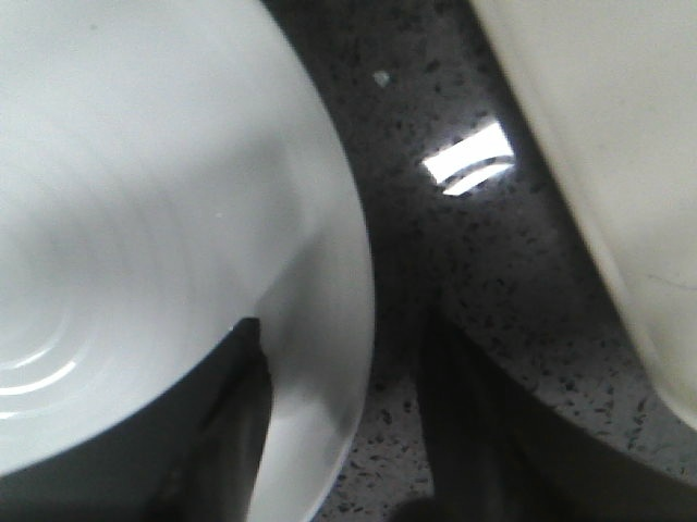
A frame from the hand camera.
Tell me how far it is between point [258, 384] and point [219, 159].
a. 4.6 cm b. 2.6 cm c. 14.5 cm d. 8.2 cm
a
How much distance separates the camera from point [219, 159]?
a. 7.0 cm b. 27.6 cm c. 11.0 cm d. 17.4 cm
c
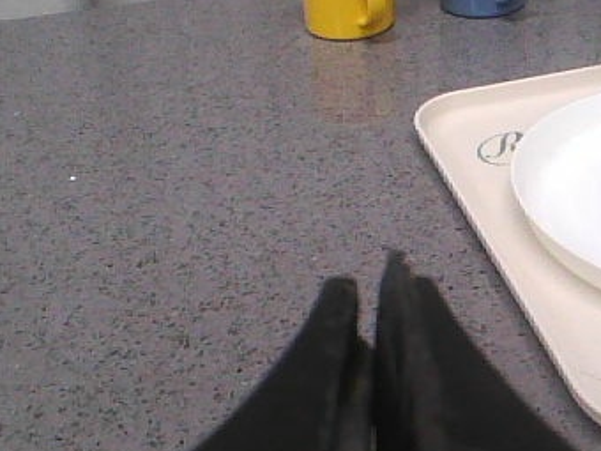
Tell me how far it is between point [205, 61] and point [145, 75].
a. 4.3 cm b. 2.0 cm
a
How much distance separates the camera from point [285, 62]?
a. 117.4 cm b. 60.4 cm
b
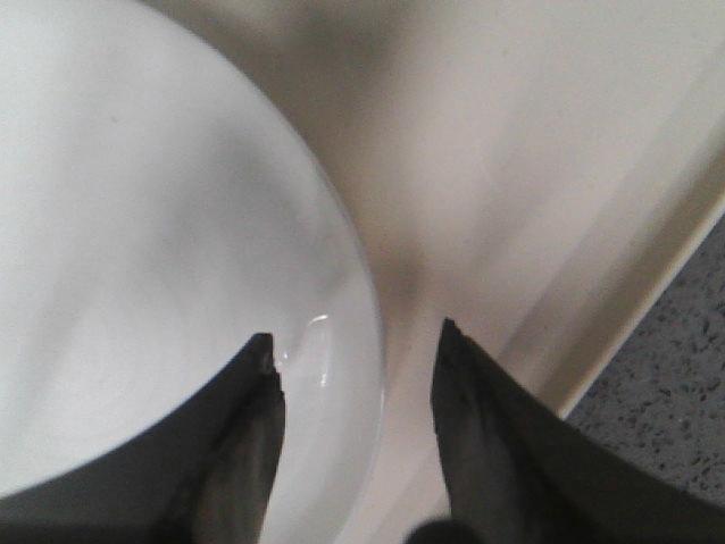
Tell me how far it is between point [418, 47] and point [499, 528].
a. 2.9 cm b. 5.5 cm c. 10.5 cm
c
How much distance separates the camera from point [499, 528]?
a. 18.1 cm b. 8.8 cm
b
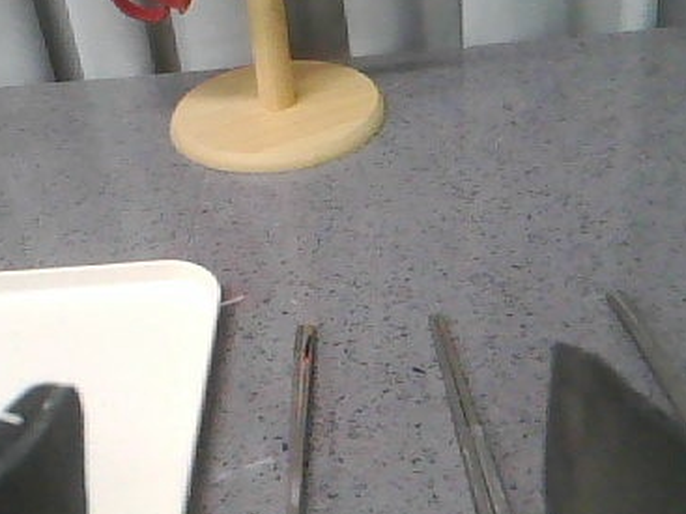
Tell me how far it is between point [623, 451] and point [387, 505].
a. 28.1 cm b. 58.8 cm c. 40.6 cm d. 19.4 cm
a
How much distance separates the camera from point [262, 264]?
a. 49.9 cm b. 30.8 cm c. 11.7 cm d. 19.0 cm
a
